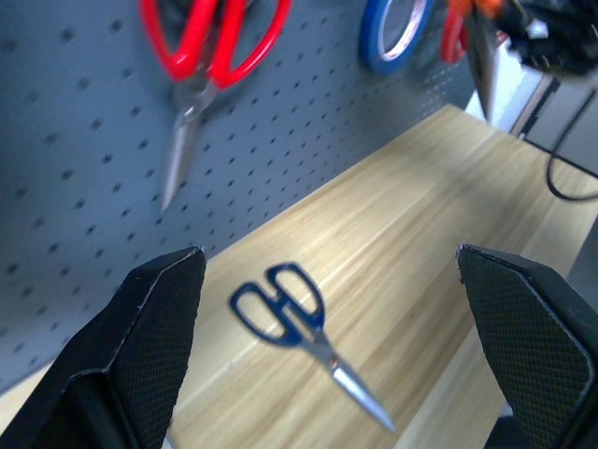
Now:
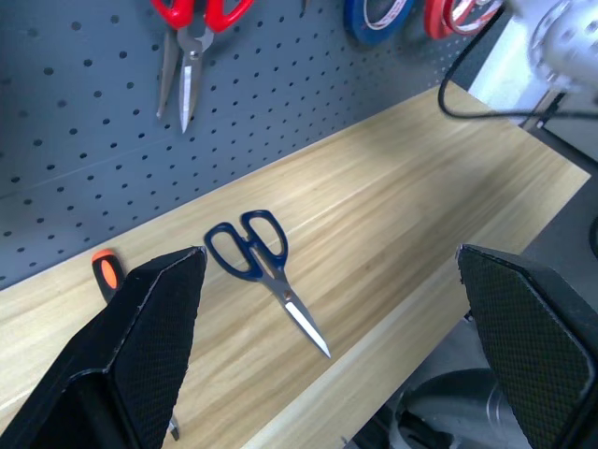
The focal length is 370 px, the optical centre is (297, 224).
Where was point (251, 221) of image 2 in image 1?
[278, 276]
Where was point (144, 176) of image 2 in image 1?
[158, 242]
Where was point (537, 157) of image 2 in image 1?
[554, 173]
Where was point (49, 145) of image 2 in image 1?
[52, 224]
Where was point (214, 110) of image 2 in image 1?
[232, 160]
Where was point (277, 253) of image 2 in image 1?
[313, 310]
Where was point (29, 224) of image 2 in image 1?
[29, 317]
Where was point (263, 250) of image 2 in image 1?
[296, 309]
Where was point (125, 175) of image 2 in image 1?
[137, 244]
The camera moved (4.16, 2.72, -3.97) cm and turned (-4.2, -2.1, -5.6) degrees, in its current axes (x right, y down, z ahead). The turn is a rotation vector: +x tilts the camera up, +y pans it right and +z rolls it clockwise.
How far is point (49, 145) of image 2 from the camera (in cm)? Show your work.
Same point in image 1: (52, 224)
Lens distortion: small
Corrected for the turn = (52, 224) rotated by (4.2, 2.1, 5.6) degrees = (72, 174)
Parallax in y = 174 − 145 = 29 px
Pixels from centre = 174 − 224 = -50 px
Depth = (focal length × move down − pixels from centre × move ahead) / parallax = (370 × 2.72 − (-50) × (-3.97)) / 29 = (1006.4 − 198.5) / 29 = 807.9 / 29 = 27.9 cm
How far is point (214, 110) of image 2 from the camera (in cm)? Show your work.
Same point in image 1: (232, 160)
Lens distortion: small
Corrected for the turn = (232, 160) rotated by (4.2, 2.1, 5.6) degrees = (253, 127)
Parallax in x = 253 − 214 = 39 px
Pixels from centre = 253 − 297 = -44 px
Depth = (focal length × move right − pixels from centre × move ahead) / parallax = (370 × 4.16 − (-44) × (-3.97)) / 39 = (1539.2 − 174.68) / 39 = 1364.52 / 39 = 35.0 cm
